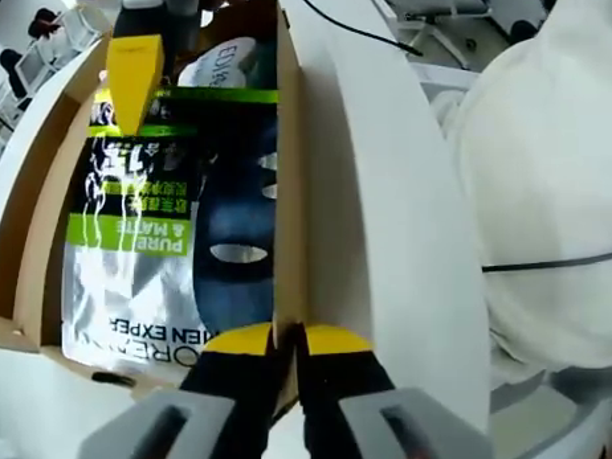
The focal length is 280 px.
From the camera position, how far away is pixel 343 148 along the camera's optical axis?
0.707 ft

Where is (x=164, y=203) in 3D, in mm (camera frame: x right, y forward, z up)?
(-74, 133, 13)

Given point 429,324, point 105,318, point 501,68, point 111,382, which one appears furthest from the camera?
point 501,68

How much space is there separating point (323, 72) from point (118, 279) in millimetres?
259

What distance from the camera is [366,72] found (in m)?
0.242

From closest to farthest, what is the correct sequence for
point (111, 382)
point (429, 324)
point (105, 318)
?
point (111, 382)
point (105, 318)
point (429, 324)

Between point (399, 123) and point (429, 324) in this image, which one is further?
point (399, 123)

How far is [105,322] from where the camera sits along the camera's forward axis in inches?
4.58

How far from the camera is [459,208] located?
18.1cm

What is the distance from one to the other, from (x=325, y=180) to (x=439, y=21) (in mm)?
1902

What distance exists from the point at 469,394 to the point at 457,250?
0.101 meters

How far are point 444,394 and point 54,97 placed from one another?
0.957 meters

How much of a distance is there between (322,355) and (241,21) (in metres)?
0.264

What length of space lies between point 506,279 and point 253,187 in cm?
19.9

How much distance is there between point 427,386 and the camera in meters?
0.146

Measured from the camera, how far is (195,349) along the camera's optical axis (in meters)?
0.119

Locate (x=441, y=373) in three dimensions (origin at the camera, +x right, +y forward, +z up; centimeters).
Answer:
(8.8, 14.7, -9.4)

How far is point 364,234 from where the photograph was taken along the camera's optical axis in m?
0.189

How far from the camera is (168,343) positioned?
0.118 metres

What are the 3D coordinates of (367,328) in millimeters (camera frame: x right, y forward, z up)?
(40, 168, -64)

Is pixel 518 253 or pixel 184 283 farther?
pixel 518 253

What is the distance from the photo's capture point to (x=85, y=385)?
0.180 metres

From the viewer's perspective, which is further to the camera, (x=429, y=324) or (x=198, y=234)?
(x=429, y=324)
